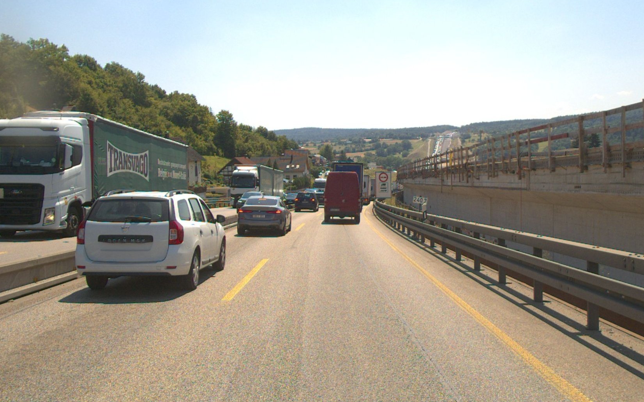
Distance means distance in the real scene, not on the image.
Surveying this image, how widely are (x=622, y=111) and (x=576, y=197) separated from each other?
4.82m

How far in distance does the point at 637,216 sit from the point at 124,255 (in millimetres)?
15416

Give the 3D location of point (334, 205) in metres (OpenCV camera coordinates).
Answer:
(0.64, 0.20, 32.92)

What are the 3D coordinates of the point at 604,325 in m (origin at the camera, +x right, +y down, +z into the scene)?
(3.46, 1.46, 7.62)

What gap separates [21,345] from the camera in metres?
6.45

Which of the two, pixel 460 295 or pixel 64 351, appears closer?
pixel 64 351

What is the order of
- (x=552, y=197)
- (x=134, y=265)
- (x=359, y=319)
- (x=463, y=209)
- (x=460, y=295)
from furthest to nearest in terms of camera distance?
(x=463, y=209) > (x=552, y=197) > (x=460, y=295) > (x=134, y=265) > (x=359, y=319)

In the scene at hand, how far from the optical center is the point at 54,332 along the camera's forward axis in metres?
7.03

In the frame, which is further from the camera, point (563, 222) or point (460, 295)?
point (563, 222)

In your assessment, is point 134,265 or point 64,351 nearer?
point 64,351

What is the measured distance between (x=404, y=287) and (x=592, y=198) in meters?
11.9

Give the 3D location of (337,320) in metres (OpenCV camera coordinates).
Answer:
(0.19, 1.40, 7.77)

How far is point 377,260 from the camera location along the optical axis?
1490cm

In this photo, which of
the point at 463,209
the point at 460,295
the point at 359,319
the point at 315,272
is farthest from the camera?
the point at 463,209

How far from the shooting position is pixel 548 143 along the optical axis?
72.2 feet

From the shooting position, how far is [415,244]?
64.9 feet

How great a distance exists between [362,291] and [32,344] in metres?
5.11

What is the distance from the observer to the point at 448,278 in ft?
38.7

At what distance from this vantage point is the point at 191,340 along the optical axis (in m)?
6.78

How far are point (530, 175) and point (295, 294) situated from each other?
17535mm

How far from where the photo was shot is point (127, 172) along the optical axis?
26.5 metres

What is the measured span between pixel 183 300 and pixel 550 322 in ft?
16.6

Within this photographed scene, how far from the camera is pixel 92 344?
647 cm
